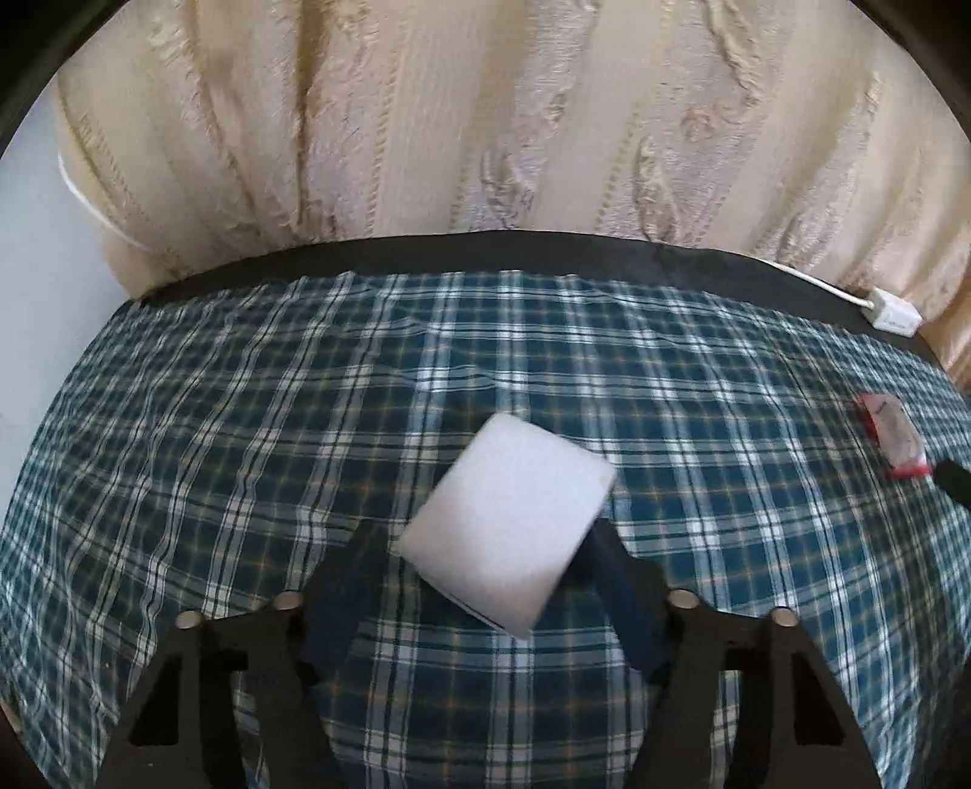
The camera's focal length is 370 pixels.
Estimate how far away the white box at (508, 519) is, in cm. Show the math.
Physical span ≈ 4.5 cm
Edge pixels: (440, 480), (573, 557)
Apparent span = √((573 − 440)² + (557 − 480)²) = 154 px
Depth = focal length × physical span / apparent span = 370 × 4.5 / 154 = 10.8 cm
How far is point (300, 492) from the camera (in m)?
0.14
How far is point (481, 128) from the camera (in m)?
0.19
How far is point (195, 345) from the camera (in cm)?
19.5
